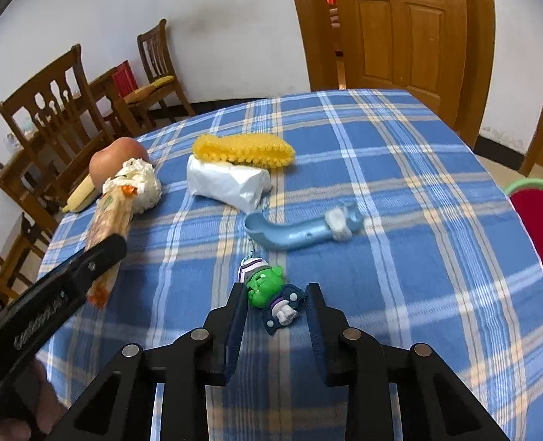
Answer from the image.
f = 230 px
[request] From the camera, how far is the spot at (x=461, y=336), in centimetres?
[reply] 8.8
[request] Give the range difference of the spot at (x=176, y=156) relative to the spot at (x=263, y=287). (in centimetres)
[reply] 15.4
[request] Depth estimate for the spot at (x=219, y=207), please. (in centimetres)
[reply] 19.2
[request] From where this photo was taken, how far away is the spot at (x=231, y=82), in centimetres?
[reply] 140.8
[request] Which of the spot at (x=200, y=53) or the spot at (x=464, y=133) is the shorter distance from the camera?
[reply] spot at (x=464, y=133)
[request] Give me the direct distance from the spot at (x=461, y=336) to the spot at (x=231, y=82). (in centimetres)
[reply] 170.7
